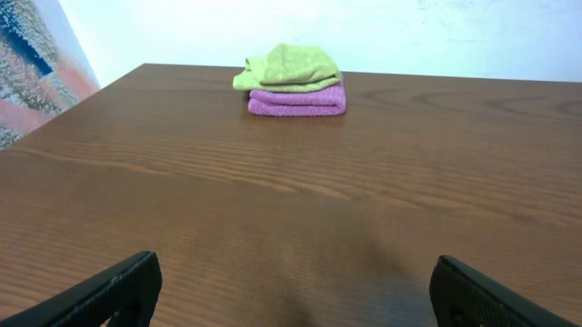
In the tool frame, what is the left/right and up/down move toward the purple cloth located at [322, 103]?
Right: 4.4cm / down: 4.0cm.
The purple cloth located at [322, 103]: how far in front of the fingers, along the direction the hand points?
Approx. 36.6cm.
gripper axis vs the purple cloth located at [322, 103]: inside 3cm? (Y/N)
N.
